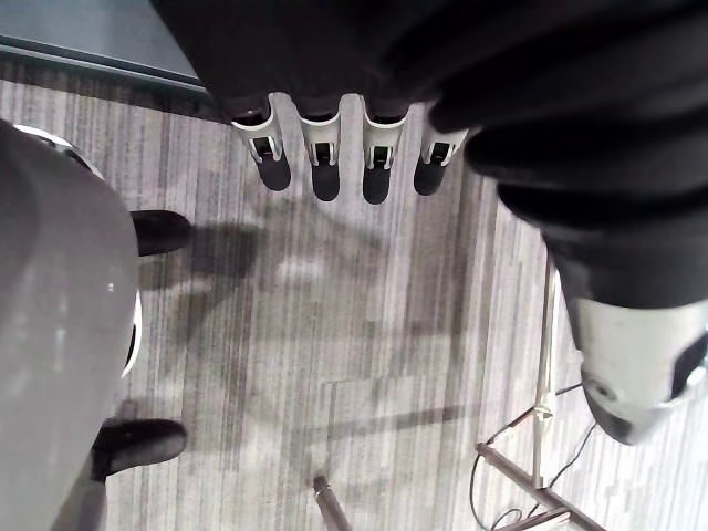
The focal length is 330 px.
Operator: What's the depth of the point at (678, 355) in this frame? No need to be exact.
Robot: About 0.09 m.
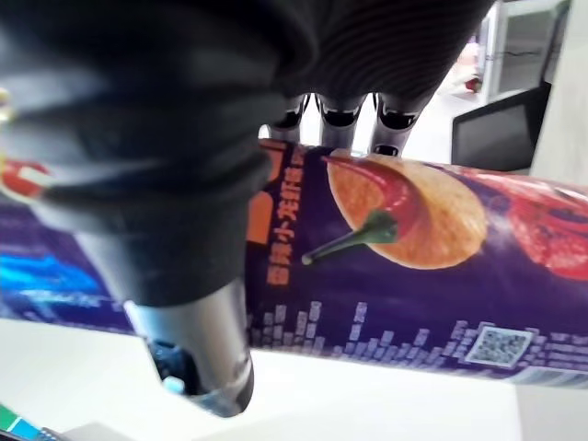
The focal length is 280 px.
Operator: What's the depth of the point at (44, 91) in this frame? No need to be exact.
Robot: About 0.04 m.
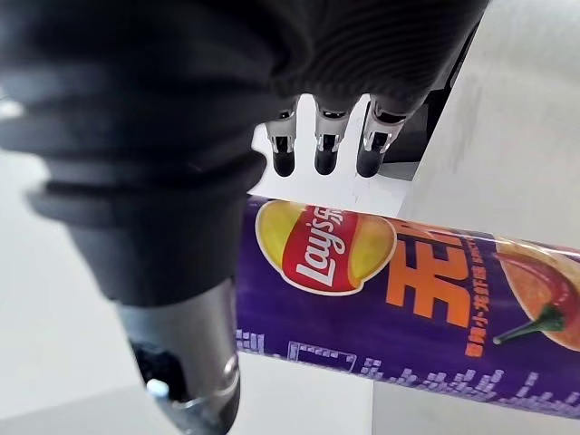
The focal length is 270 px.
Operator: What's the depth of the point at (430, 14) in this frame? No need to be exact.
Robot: About 0.06 m.
